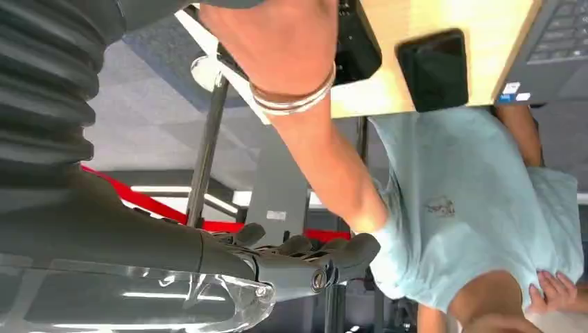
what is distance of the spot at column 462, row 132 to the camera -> 67 centimeters
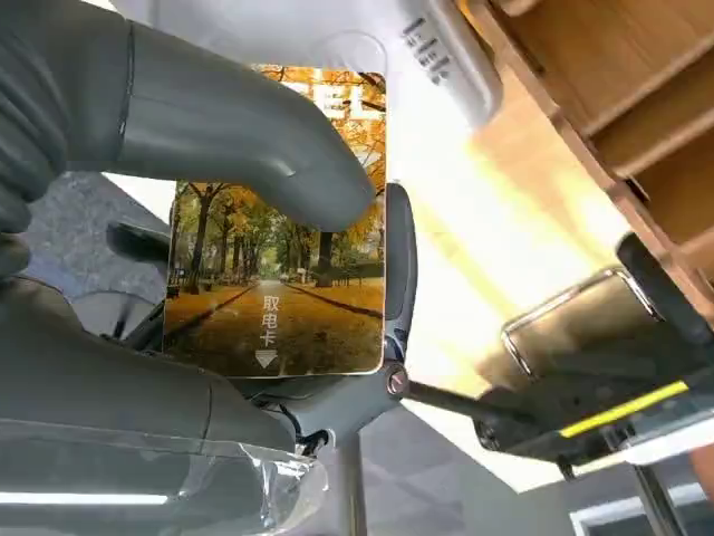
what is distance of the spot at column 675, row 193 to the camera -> 15 centimeters
